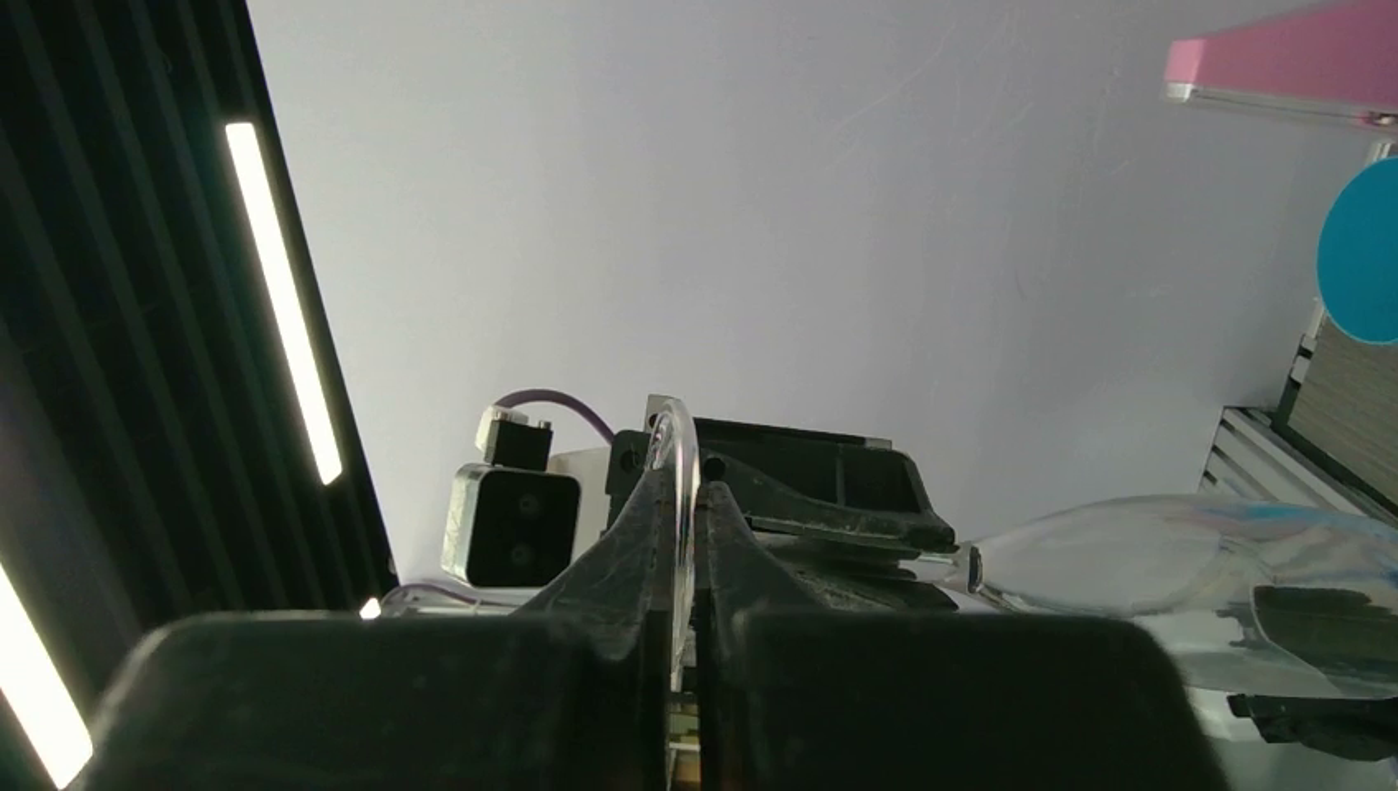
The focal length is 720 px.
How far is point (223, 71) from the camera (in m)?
1.904
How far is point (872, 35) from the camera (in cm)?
59.0
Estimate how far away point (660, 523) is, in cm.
10.5
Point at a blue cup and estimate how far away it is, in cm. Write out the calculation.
Pixel: (1355, 259)
Endpoints: (1357, 175), (1357, 338)
Apparent size = 338 - 175 = 163 px
Actual size: about 7.9 cm
Depth = focal length * actual size / apparent size = 720 * 7.9 / 163 = 34.9 cm
